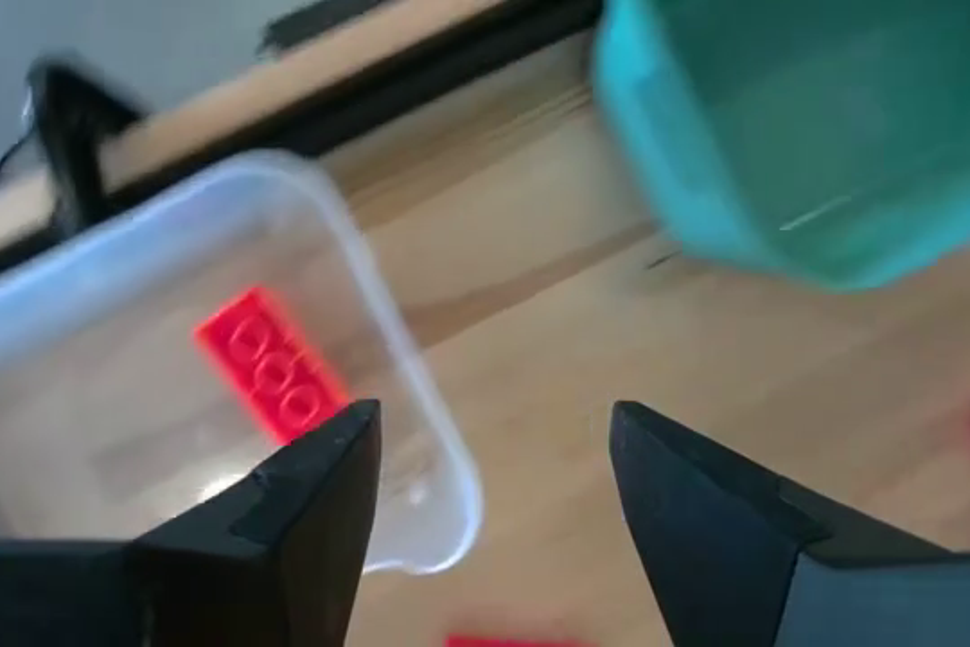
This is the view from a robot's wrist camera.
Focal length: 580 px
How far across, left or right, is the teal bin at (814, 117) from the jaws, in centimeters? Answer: 15.0 cm to the right
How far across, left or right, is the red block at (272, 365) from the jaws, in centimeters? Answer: 8.1 cm to the left
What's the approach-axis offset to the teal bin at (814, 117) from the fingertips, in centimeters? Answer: about 17.7 cm
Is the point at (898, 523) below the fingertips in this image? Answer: yes
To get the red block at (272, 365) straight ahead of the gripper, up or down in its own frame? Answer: down
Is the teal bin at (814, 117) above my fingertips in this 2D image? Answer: yes
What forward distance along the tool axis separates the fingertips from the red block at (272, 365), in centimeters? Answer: about 11.1 cm
